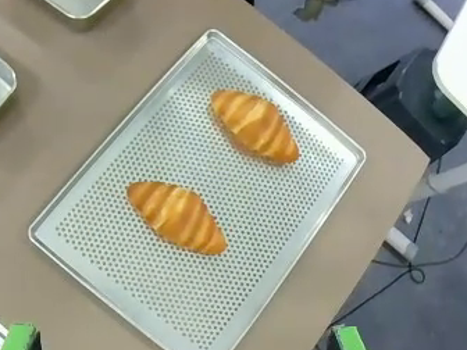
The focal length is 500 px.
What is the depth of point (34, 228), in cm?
63.5
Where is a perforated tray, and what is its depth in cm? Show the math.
Position in the image: (195, 303)
Opposite edges: (117, 129), (289, 270)
Size in the image = sqrt((289 - 117)^2 + (270 - 129)^2) = 222 px
Physical size: about 30.6 cm
Distance from the camera = focal length * physical size / size in the image = 500 * 30.6 / 222 = 68.9 cm
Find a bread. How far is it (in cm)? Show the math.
Position in the image: (174, 210)
Opposite edges: (128, 190), (224, 238)
Size in the image = sqrt((224 - 128)^2 + (238 - 190)^2) = 107 px
Physical size: about 13.8 cm
Distance from the camera = focal length * physical size / size in the image = 500 * 13.8 / 107 = 64.5 cm
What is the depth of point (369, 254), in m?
0.710
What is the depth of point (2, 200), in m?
0.643
